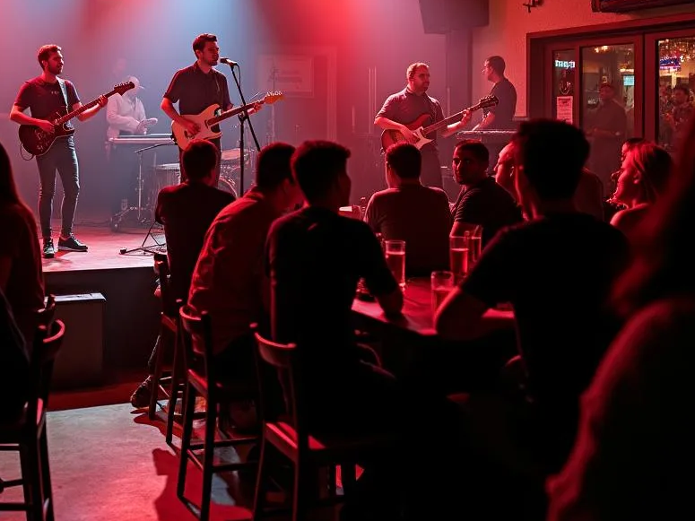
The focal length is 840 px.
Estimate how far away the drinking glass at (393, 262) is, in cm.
325.6
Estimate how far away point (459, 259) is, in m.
3.143
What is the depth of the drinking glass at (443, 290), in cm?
287.1
